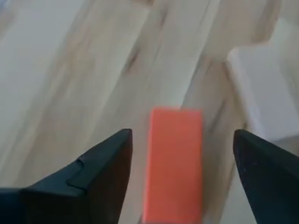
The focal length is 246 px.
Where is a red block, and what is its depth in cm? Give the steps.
Pixel: (175, 165)
Opposite edges: (146, 165), (201, 170)
Size in pixels = √((201 - 146)² + (170 - 165)²) = 55 px
Real size ≈ 3.0 cm
Depth = focal length × real size / size in pixels = 246 × 3.0 / 55 = 13.4 cm
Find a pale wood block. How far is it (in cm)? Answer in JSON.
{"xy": [266, 92], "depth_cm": 15.6}
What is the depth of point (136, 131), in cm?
14.7
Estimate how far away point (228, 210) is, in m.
0.14
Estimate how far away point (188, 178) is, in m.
0.13
